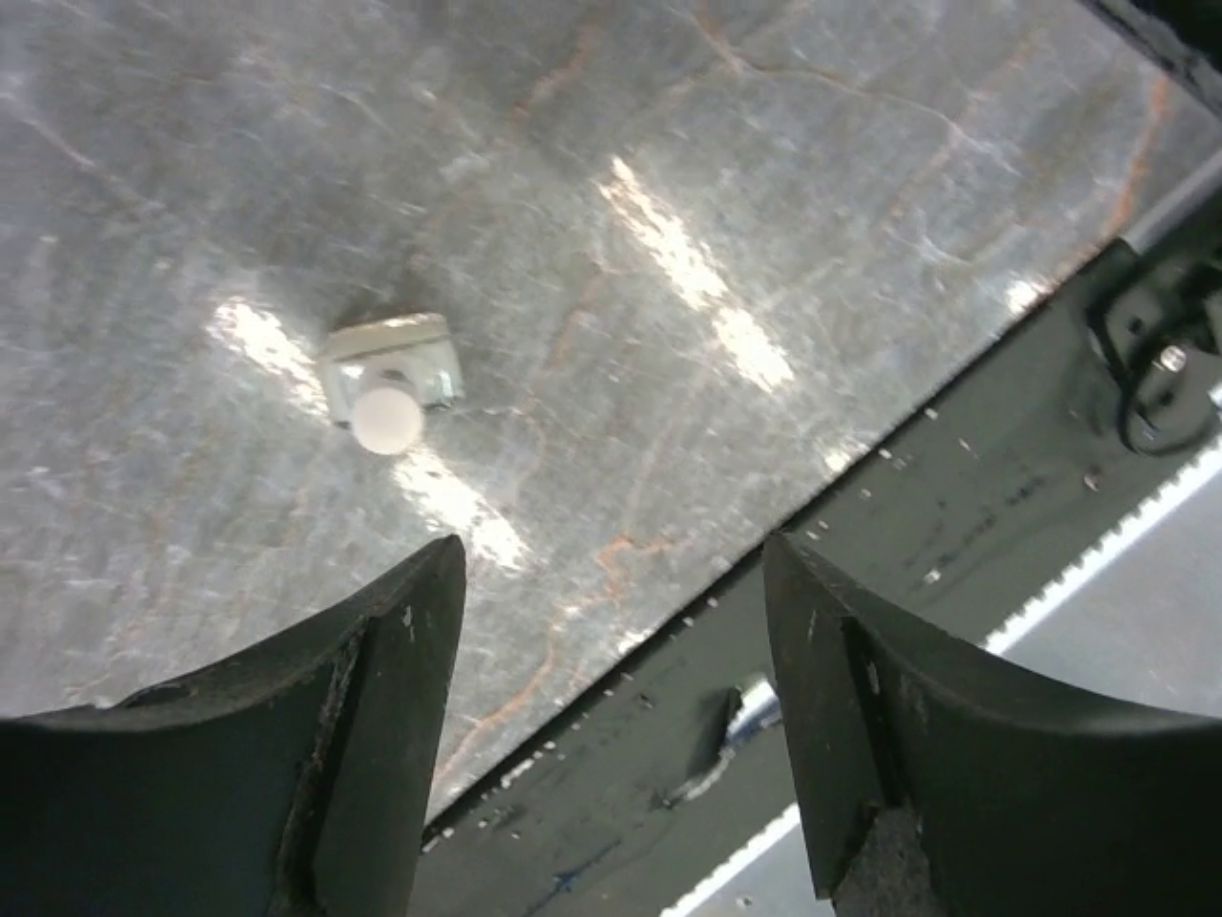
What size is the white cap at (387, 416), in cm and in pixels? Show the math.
Real size: about 1.6 cm
Edge pixels: (387, 379), (387, 453)
Apparent size = 453 - 379 = 74 px
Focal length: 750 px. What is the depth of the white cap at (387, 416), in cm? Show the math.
Depth = focal length * real size / apparent size = 750 * 1.6 / 74 = 16.2 cm
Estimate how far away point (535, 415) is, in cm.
24.1
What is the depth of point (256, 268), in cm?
20.5
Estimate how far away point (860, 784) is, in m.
0.093
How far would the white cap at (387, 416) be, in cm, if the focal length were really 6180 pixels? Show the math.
Depth = focal length * real size / apparent size = 6180 * 1.6 / 74 = 133.6 cm
